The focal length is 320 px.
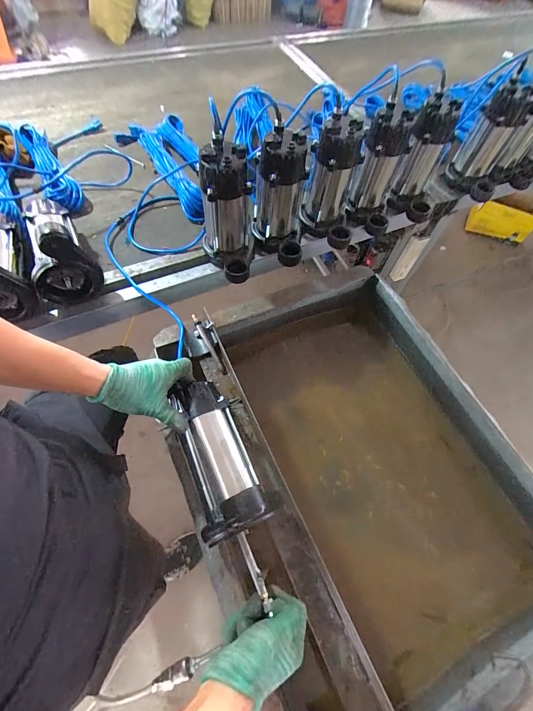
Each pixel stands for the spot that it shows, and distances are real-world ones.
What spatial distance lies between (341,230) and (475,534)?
757mm

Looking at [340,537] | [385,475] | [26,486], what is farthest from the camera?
[385,475]

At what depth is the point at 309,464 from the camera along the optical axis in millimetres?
750

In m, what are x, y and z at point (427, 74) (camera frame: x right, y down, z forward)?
(0.536, -0.931, 1.064)

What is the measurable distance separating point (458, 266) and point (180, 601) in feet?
6.840

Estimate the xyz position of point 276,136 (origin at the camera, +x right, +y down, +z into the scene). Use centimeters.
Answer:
(2.0, -41.8, 61.1)

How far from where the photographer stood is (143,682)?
1026mm

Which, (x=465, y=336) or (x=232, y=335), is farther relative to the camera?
(x=465, y=336)

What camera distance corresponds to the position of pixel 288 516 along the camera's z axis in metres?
0.528

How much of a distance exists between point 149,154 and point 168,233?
31.6 cm

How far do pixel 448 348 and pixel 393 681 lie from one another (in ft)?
4.880

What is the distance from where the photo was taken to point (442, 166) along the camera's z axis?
0.994 m

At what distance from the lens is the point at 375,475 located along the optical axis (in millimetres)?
760

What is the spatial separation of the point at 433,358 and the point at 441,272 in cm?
128.0

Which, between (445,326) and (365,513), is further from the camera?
(445,326)

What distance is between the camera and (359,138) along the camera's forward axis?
656 millimetres

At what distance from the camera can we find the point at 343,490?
29.08 inches

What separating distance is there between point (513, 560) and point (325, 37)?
6.875ft

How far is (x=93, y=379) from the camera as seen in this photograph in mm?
420

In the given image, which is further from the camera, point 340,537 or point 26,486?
point 340,537

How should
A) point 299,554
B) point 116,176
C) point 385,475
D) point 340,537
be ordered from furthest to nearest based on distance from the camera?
point 116,176 → point 385,475 → point 340,537 → point 299,554

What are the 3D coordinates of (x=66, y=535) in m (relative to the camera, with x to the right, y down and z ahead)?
(-0.206, 0.185, 0.330)

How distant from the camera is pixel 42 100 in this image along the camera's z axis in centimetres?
105.0
